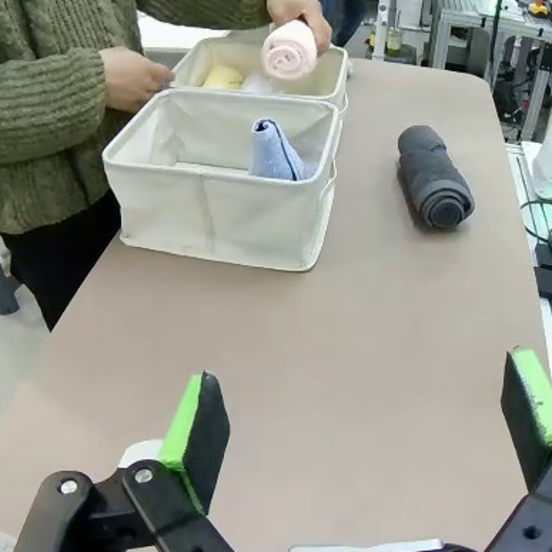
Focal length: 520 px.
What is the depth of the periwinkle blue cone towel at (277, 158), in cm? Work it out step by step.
Physical span ≈ 6.2 cm
Endpoints: (276, 179), (280, 127)
Apparent span = √((280 − 276)² + (179 − 127)²) = 52 px
Distance from the camera = focal length × physical span ÷ apparent span = 520 × 6.2 ÷ 52 = 62.0 cm
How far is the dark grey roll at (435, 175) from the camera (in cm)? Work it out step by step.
Physical span ≈ 8.3 cm
Endpoints: (405, 192), (454, 165)
Apparent span = √((454 − 405)² + (192 − 165)²) = 56 px
Distance from the camera = focal length × physical span ÷ apparent span = 520 × 8.3 ÷ 56 = 77.1 cm
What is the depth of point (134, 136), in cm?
69.3
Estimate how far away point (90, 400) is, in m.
0.50
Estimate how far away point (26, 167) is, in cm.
64.8
